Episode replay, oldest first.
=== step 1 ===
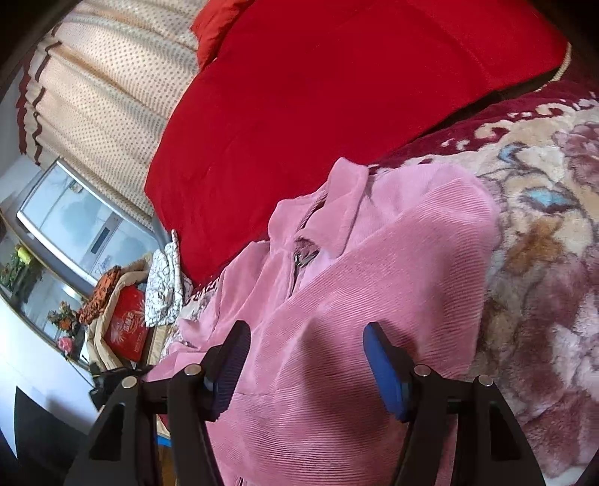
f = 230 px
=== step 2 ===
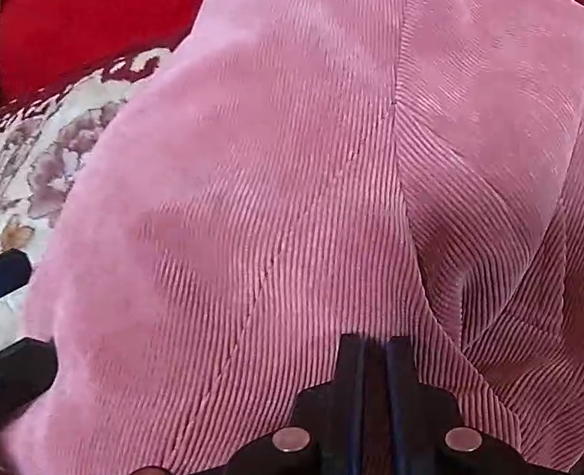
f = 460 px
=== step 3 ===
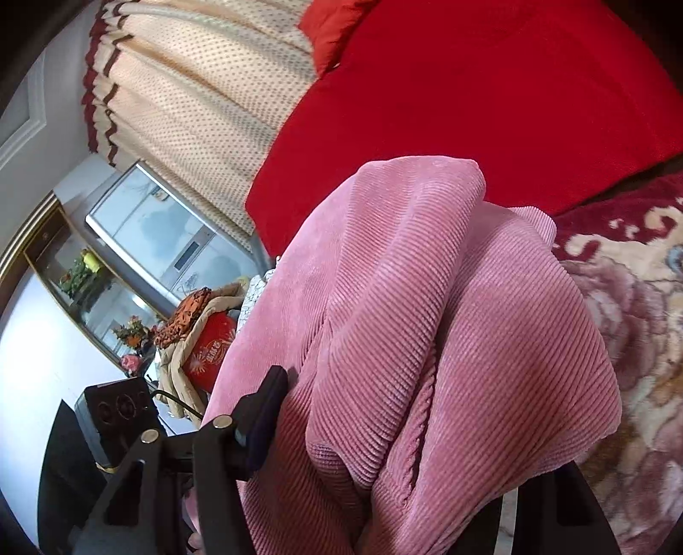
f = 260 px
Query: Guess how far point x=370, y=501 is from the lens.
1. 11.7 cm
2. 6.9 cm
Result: 2. 6.9 cm
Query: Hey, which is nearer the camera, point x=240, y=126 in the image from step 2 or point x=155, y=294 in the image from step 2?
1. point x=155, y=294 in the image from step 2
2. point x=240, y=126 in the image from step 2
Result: 1. point x=155, y=294 in the image from step 2
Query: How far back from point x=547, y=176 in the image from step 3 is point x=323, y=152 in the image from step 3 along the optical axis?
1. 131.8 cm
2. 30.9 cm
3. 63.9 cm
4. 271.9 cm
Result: 2. 30.9 cm
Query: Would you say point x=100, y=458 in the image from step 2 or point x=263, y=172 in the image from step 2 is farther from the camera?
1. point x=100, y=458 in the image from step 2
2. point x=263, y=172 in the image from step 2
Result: 2. point x=263, y=172 in the image from step 2
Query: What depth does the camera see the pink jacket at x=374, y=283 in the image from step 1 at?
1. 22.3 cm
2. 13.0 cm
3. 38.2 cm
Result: 2. 13.0 cm
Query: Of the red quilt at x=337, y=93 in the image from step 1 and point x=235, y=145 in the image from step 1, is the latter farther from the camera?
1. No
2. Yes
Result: 2. Yes
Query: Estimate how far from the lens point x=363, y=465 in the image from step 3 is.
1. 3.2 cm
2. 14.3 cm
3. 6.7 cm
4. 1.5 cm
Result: 3. 6.7 cm
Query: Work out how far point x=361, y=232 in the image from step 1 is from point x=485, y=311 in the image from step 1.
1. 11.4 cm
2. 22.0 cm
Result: 1. 11.4 cm
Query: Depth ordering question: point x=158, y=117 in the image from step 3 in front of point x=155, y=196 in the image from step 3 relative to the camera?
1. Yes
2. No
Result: 1. Yes
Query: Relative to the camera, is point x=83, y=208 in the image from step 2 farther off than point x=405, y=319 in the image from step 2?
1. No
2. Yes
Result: 2. Yes
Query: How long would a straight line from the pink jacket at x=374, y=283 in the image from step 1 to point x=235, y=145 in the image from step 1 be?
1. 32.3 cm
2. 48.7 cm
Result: 2. 48.7 cm
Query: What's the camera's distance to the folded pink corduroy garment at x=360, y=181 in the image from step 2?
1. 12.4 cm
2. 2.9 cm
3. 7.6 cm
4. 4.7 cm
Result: 1. 12.4 cm
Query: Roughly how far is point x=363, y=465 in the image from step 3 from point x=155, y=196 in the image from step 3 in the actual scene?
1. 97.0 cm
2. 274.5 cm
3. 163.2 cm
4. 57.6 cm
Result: 3. 163.2 cm
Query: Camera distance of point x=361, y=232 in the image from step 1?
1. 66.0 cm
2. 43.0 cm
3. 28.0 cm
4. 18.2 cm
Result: 4. 18.2 cm
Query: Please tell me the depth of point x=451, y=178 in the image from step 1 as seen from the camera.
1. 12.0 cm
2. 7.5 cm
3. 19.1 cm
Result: 1. 12.0 cm
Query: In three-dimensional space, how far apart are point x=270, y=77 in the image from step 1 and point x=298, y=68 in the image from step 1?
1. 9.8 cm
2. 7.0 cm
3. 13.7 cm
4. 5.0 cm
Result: 2. 7.0 cm
